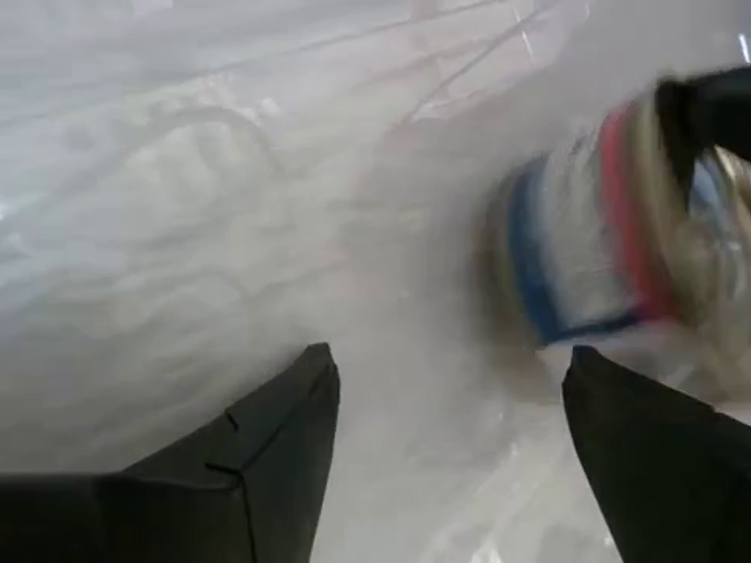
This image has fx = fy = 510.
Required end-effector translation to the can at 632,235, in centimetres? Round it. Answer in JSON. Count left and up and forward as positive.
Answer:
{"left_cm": -4, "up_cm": 3, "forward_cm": 2}
